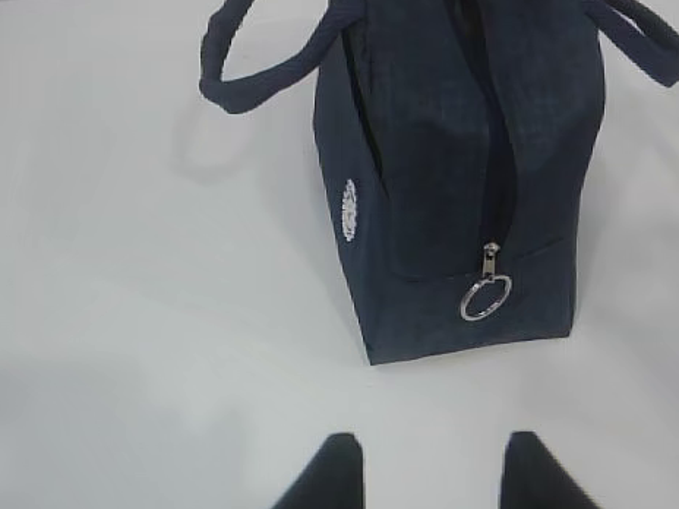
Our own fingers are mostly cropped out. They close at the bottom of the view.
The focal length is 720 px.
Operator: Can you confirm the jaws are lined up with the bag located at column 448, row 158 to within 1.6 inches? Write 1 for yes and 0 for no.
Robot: 1
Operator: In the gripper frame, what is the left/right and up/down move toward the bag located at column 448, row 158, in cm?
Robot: right: 0.9 centimeters and up: 2.1 centimeters
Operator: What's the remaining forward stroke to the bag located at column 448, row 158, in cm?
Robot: 20.5 centimeters
